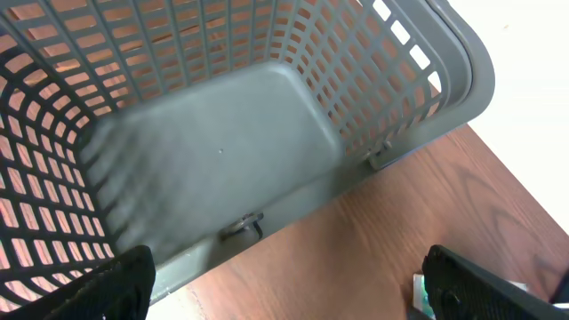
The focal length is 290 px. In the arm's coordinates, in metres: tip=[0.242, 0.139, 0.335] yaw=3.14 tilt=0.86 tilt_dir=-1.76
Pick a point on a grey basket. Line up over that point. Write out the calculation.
Grey basket: pixel (444, 81)
Going straight down, the gripper lands at: (232, 273)
Offset right in the image ~ 0.176 m
Offset up in the image ~ 0.169 m
Image right, in the arm's axes = (cos(yaw), sin(yaw)) = (cos(3.14), sin(3.14)) = (-1.000, 0.002)
Image up, in the arm's axes = (-sin(yaw), cos(yaw)) = (-0.002, -1.000)
Move = offset right * image right + offset up * image up = 0.176 * (-1.000, 0.002) + 0.169 * (-0.002, -1.000) = (-0.176, -0.169) m
Goal = tip + move = (0.242, 0.139) + (-0.176, -0.169) = (0.066, -0.030) m
Distance to move = sqrt((-0.176)**2 + (-0.169)**2) = 0.244 m
Lined up before the move (within 0.02 m)? 0.244 >= 0.02, so no
